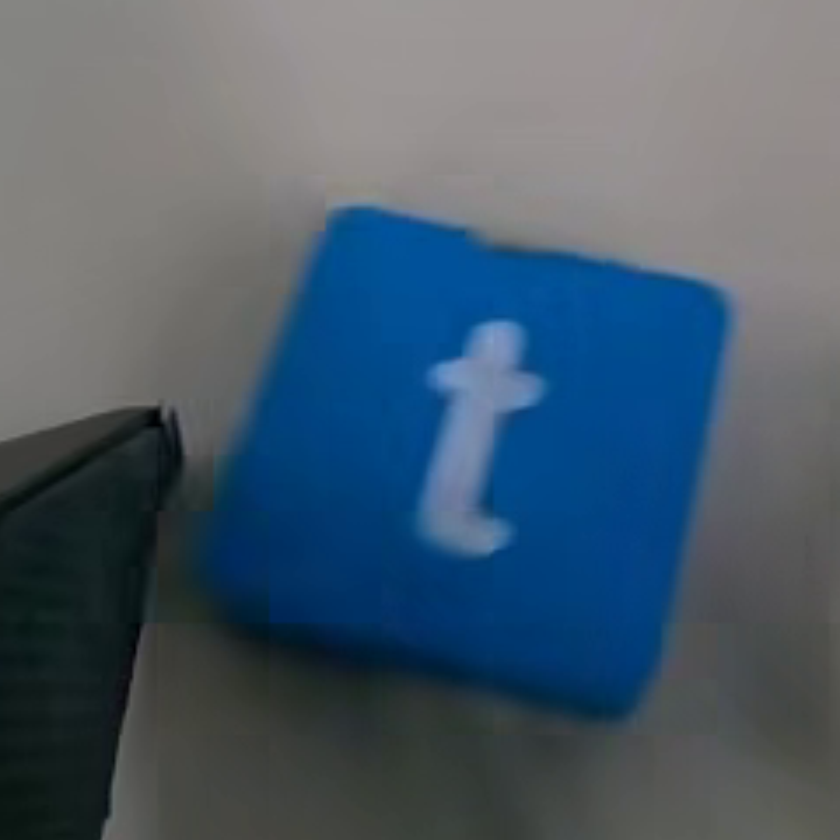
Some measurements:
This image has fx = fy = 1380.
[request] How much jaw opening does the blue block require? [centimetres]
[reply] Edge to edge, the blue block spans 3.1 centimeters.
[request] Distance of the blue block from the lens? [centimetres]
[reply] The estimated depth of the blue block from the camera is 9.2 centimeters.
